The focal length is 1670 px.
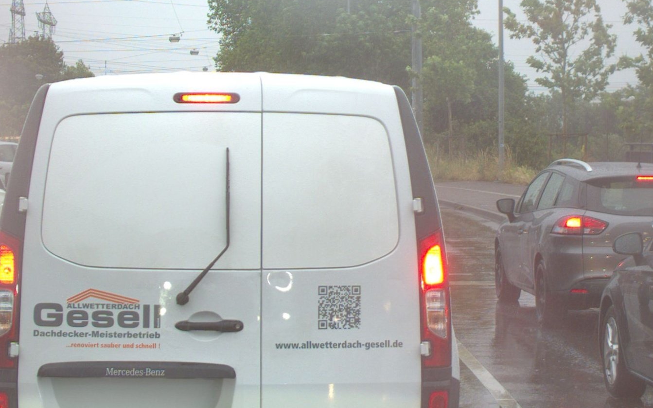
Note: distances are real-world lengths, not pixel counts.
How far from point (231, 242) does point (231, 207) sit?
0.42 feet

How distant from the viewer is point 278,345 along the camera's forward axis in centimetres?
576

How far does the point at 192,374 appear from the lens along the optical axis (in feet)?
18.9

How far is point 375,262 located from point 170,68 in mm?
981

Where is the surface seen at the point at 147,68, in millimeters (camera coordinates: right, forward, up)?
(-626, 5805, 471)

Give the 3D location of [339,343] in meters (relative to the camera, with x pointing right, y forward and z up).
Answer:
(0.05, 5.81, -0.48)

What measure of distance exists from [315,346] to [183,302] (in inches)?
19.0

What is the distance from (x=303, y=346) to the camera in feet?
18.9

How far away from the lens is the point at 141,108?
5874 mm

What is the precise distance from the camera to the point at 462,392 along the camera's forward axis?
5.87 metres

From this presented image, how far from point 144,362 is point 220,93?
97 cm

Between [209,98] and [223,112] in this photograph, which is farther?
[223,112]

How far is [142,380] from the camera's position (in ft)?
18.9

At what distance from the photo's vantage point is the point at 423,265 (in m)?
5.85

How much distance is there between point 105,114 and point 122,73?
18 cm

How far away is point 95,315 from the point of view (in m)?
5.78

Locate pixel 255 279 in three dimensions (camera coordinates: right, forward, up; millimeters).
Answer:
(-246, 5754, -259)

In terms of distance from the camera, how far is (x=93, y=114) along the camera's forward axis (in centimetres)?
587

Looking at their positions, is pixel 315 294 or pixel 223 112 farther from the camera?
pixel 223 112

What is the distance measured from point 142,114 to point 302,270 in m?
0.79
